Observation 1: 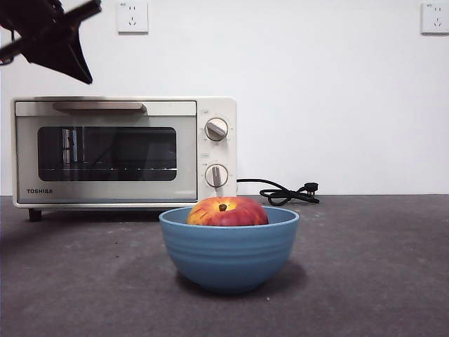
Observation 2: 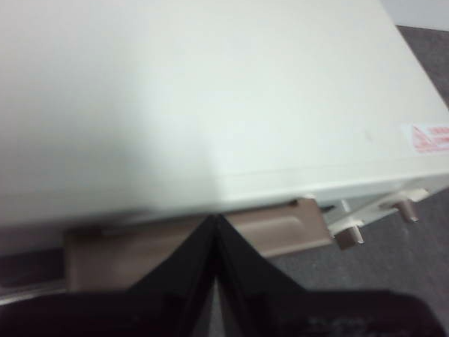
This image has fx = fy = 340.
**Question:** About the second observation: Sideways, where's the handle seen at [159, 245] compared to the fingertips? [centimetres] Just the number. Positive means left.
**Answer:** +2.5

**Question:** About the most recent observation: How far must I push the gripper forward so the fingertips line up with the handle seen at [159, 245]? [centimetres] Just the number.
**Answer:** 1.8

